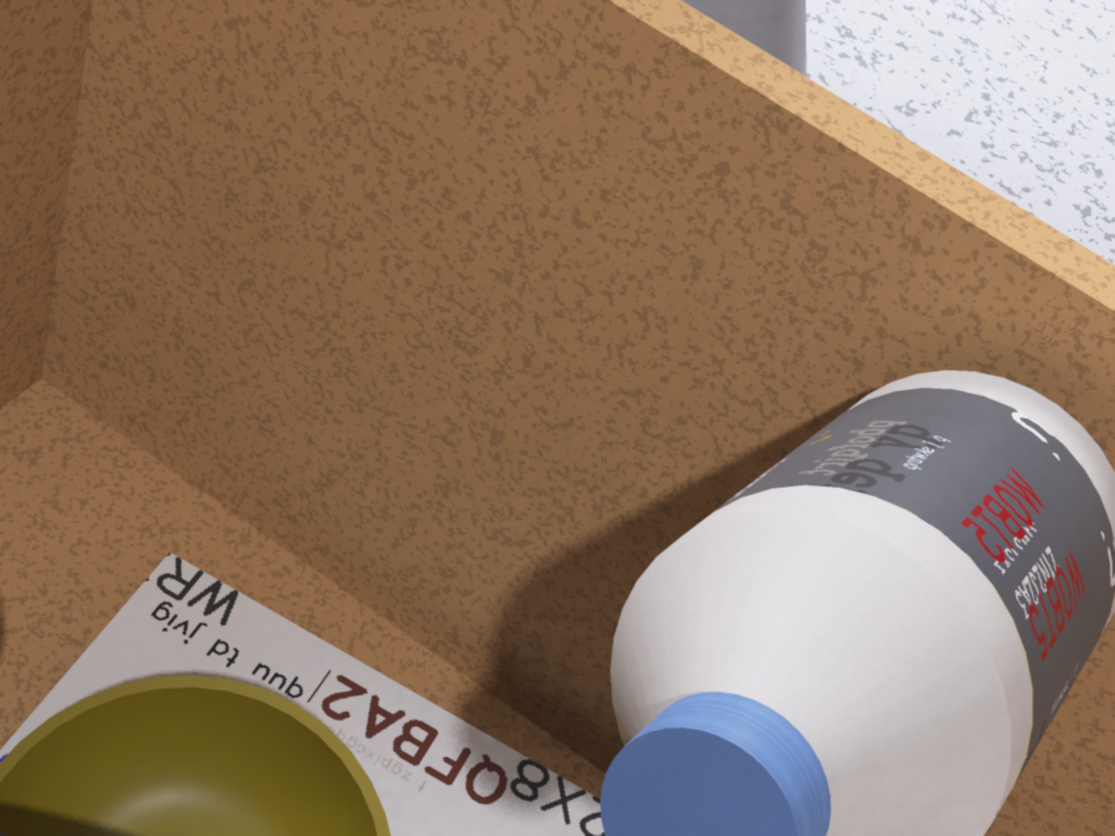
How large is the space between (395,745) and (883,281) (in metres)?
0.192

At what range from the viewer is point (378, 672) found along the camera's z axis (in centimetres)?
49.7

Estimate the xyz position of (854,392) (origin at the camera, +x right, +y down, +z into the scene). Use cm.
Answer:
(6.4, -0.6, 39.5)

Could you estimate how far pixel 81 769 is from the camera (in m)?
0.428

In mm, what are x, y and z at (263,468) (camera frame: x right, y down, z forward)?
(-83, 14, 514)

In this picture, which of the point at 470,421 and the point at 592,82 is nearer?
the point at 592,82

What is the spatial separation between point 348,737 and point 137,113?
0.558ft

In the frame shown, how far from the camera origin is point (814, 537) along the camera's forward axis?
0.277 meters

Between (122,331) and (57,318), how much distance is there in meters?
0.025

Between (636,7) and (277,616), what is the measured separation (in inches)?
8.22

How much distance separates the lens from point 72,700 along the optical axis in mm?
464

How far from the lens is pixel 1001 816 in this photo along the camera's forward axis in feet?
1.450

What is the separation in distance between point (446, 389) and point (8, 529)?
5.44 inches

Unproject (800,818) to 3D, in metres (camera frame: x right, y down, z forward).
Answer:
(0.033, 0.054, 0.248)

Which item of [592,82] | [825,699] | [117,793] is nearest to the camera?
[825,699]

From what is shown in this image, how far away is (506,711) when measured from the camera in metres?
0.515

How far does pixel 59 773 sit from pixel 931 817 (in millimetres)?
230

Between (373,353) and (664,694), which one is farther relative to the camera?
(373,353)

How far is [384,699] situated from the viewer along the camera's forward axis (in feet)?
1.612

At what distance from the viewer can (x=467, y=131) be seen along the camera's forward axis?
41.0cm

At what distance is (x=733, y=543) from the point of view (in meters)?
0.282

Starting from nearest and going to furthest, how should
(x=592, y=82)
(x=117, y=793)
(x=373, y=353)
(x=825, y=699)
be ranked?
(x=825, y=699) → (x=592, y=82) → (x=117, y=793) → (x=373, y=353)
